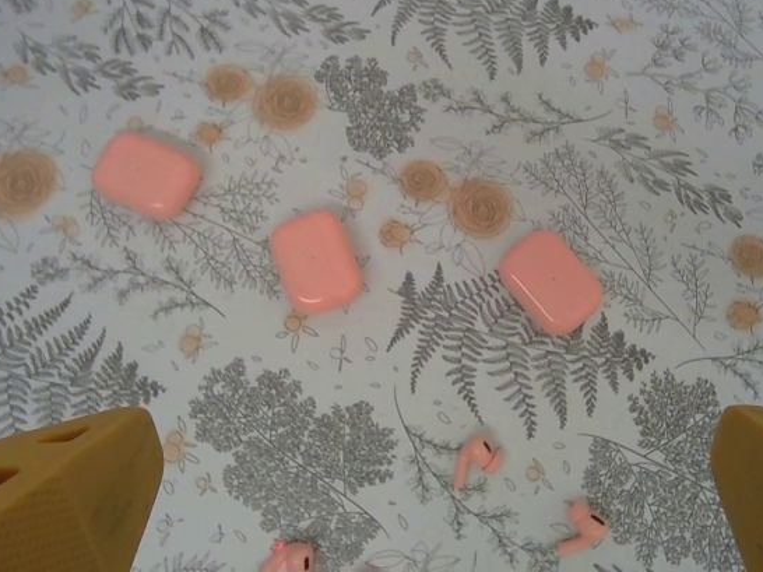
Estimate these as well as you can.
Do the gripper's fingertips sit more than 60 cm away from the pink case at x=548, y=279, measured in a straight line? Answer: no
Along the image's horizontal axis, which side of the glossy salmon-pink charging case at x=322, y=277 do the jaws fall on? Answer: right
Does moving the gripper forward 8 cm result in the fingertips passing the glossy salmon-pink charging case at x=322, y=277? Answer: no
